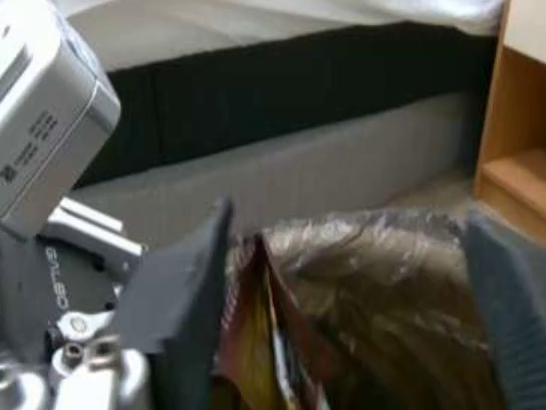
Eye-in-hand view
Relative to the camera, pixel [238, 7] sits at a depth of 29.0 inches.
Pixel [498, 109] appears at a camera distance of 40.2 inches.
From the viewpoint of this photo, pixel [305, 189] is 36.2 inches away.
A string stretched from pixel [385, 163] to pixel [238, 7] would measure 17.0 inches.
